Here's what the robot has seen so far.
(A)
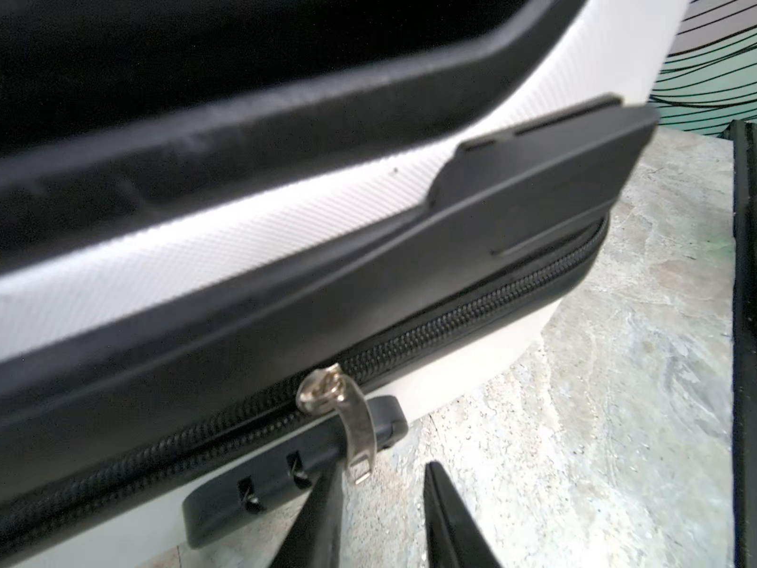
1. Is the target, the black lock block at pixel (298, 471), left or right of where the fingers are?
Left.
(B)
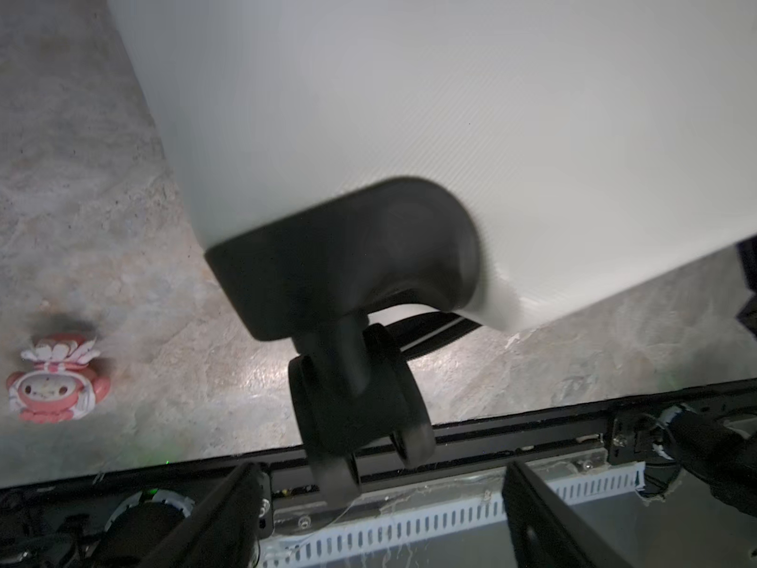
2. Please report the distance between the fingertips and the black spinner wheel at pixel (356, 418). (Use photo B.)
1.6 cm.
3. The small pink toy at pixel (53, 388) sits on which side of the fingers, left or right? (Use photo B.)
Left.
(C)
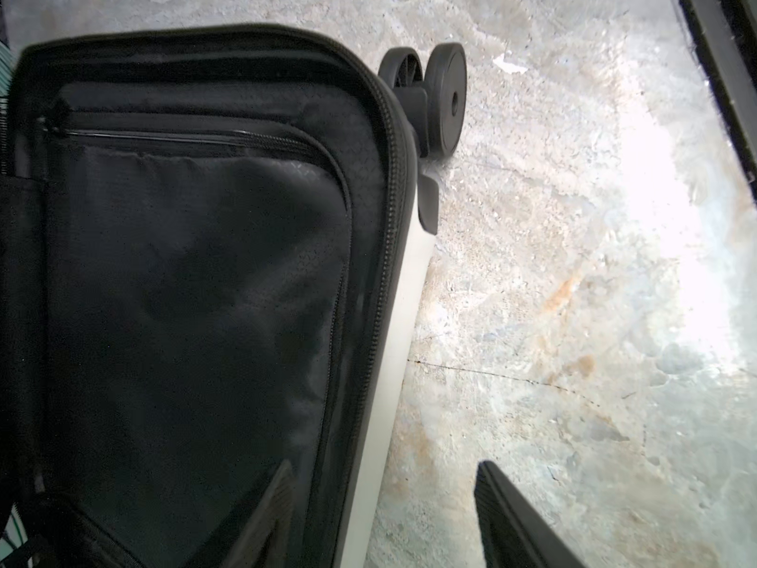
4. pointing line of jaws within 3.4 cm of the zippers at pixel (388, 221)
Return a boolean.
False
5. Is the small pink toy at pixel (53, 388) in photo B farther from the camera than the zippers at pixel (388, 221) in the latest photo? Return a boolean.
True
